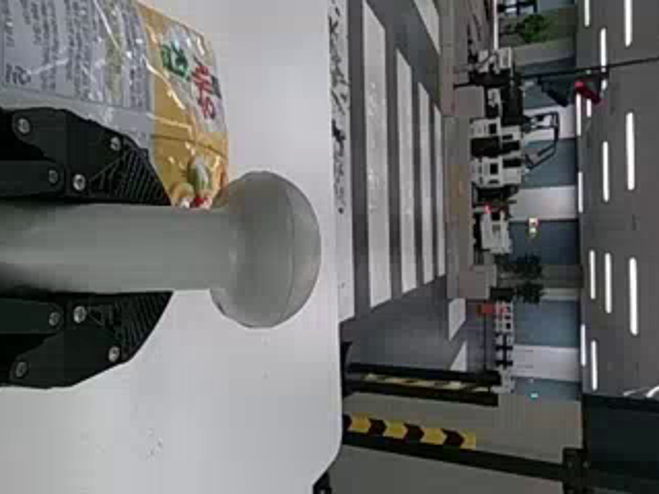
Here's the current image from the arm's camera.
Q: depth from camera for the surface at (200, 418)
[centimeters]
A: 39 centimeters from the camera.
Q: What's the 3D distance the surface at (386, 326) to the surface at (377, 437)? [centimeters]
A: Approximately 211 centimeters.
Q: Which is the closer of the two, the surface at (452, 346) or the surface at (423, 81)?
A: The surface at (423, 81), I think.
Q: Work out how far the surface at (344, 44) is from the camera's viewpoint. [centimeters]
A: The depth is 287 centimeters.
